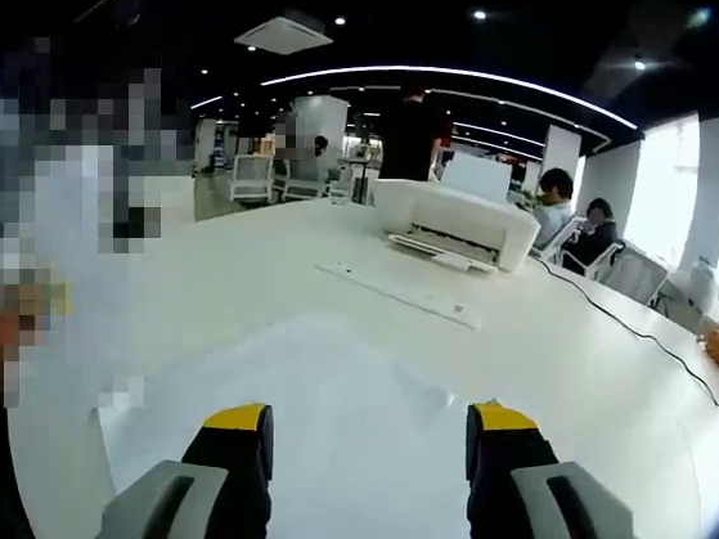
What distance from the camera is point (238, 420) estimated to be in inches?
3.10

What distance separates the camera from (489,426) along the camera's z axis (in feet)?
0.261

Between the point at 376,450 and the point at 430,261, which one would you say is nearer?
the point at 376,450

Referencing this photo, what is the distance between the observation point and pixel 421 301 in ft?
1.333

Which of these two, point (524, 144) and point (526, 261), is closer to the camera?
point (526, 261)

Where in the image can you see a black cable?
[646,336]

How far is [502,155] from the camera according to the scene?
4805 millimetres

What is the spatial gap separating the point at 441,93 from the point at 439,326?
537.0 centimetres

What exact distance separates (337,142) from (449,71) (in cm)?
298.7

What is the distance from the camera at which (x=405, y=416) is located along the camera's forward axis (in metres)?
0.209

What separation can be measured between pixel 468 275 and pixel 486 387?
321 mm

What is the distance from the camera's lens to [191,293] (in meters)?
0.342

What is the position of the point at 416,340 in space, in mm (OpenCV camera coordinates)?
(68, 85, 314)

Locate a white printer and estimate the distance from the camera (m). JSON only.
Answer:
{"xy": [454, 223], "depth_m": 0.631}

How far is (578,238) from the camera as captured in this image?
1790mm

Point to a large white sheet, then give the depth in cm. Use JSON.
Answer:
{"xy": [329, 398], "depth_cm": 22.0}

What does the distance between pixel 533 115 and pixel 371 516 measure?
234.44 inches

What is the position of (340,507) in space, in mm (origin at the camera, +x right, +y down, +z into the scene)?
(-15, 155, 126)

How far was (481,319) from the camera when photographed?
1.227 feet

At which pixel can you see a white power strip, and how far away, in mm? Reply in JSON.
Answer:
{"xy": [400, 295], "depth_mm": 415}

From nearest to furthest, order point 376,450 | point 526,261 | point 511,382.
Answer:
point 376,450 → point 511,382 → point 526,261
